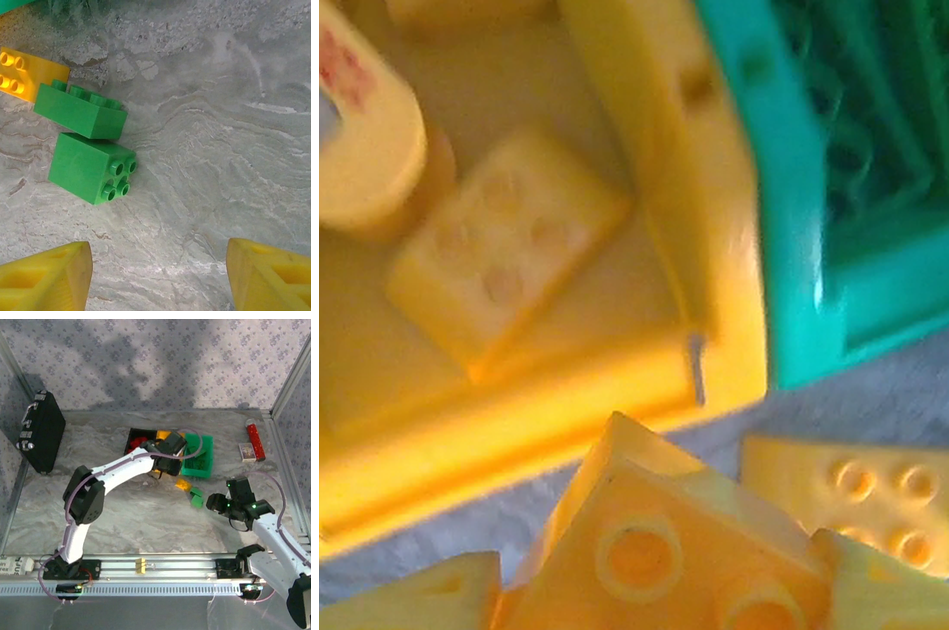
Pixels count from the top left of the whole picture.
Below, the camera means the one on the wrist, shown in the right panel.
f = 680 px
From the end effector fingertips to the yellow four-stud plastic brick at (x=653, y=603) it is 1.8 centimetres.
